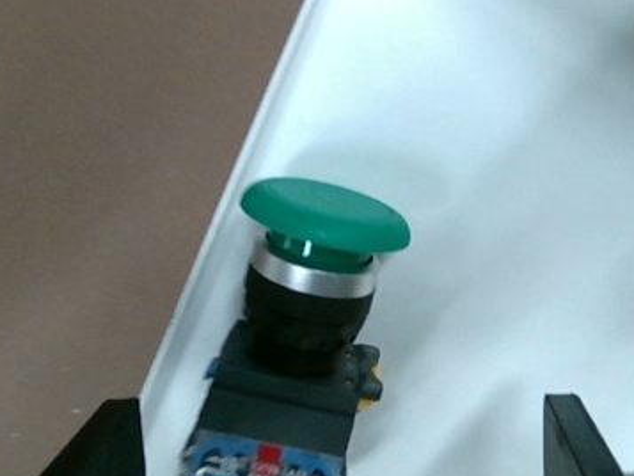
[request] Which horizontal and vertical shift centers the end effector on the green button at (x=304, y=345)?
[reply] left: 8 mm; up: 18 mm
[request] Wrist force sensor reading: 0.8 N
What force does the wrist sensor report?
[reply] The wrist sensor reports a force of 0.8 N.
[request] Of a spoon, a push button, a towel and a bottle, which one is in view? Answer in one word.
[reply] Button
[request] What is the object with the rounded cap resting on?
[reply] It is resting on a white surface.
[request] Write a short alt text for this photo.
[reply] A green mushroom-shaped push button with a black body lies on a white surface beside a brown area, with dark gripper tips at the bottom corners.
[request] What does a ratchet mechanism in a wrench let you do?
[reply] Turn a fastener without repositioning the wrench
